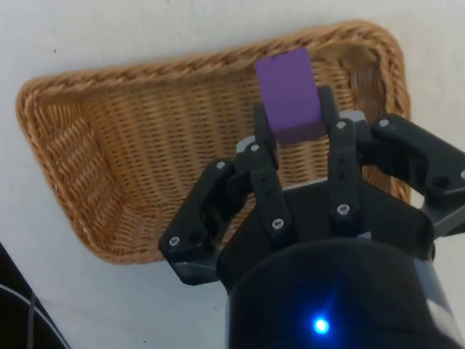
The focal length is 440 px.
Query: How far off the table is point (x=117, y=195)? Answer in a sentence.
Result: Its height is 17 mm.
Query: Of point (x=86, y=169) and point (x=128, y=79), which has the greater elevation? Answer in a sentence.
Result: Point (x=128, y=79) is higher.
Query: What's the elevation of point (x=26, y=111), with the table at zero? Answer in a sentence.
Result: Its height is 63 mm.
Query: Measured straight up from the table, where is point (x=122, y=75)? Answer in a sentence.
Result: Its height is 58 mm.
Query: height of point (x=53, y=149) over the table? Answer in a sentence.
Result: It's 55 mm up.
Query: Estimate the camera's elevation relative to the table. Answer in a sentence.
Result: It's 359 mm up.
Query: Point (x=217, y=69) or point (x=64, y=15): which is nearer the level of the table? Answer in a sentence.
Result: Point (x=64, y=15) is lower.
